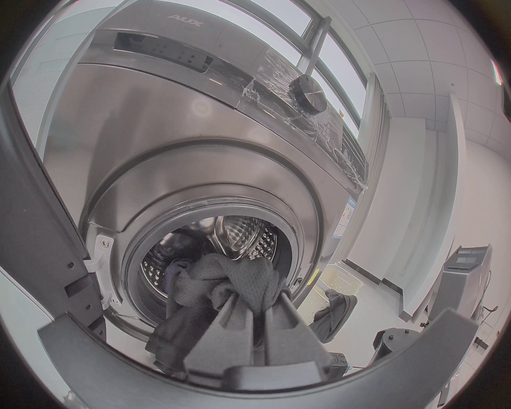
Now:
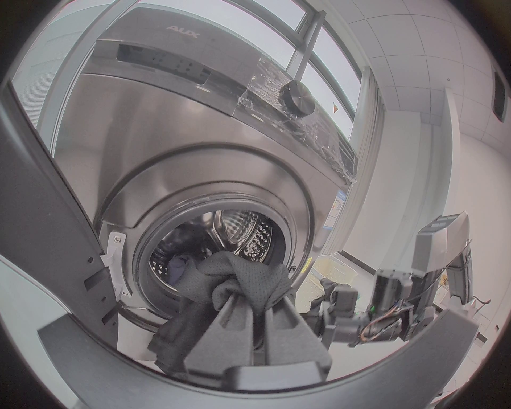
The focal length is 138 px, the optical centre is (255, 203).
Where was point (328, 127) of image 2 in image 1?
[339, 128]
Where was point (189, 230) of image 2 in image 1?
[189, 235]
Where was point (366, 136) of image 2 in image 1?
[372, 142]
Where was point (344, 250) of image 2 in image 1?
[348, 259]
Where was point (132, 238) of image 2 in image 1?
[121, 242]
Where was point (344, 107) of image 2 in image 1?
[350, 114]
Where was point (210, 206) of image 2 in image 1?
[210, 210]
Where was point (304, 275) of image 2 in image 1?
[309, 287]
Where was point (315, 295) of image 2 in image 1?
[319, 307]
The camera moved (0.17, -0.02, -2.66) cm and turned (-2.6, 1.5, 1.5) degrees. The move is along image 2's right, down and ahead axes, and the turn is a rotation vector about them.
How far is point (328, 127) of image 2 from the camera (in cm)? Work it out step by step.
Same point in image 1: (339, 128)
Lens distortion: too large to triangulate
Estimated depth: about 23.7 cm
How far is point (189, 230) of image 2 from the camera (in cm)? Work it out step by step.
Same point in image 1: (189, 235)
Lens distortion: small
Without the rotation = (189, 235) rotated by (2.6, -1.5, -1.5) degrees = (186, 231)
Disparity in x = 186 - 189 = -3 px, too small to triangulate
Estimated depth: about 47.9 cm
